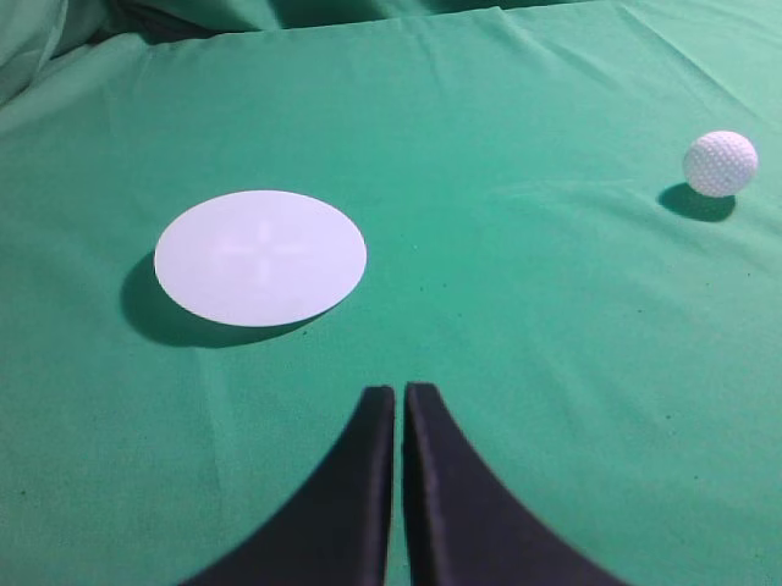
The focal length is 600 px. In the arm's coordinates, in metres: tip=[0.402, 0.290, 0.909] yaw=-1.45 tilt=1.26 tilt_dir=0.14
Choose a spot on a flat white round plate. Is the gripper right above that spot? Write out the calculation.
Flat white round plate: at (259, 256)
Going straight down, the gripper lands: below the image
Gap right in the image ≈ -0.086 m
Gap up in the image ≈ 0.200 m
Image right, in the arm's axes = (cos(yaw), sin(yaw)) = (cos(-1.45), sin(-1.45)) = (0.121, -0.993)
Image up, in the arm's axes = (-sin(yaw), cos(yaw)) = (0.993, 0.121)
Move = gap right · image right + gap up · image up = -0.086 · (0.121, -0.993) + 0.200 · (0.993, 0.121) = (0.188, 0.110) m
Goal = tip + move = (0.402, 0.290) + (0.188, 0.110) = (0.590, 0.400) m
Distance to move = √(0.188² + 0.110²) = 0.218 m
Lined up (within 0.02 m)? 0.218 ≥ 0.02, so no
